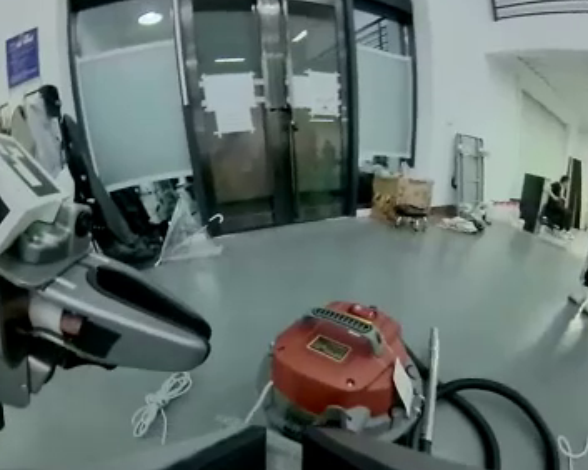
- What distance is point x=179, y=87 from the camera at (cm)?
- About 203.7 cm.
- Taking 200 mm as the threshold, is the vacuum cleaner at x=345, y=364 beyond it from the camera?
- Yes.
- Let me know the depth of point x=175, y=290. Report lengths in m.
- About 1.442 m.
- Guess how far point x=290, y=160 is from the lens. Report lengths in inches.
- About 100.9 in.
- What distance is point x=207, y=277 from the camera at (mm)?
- About 1587 mm.
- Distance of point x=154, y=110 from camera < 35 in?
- No.
